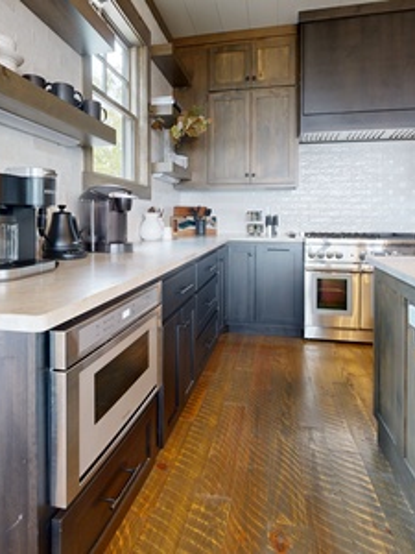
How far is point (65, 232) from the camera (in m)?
1.97
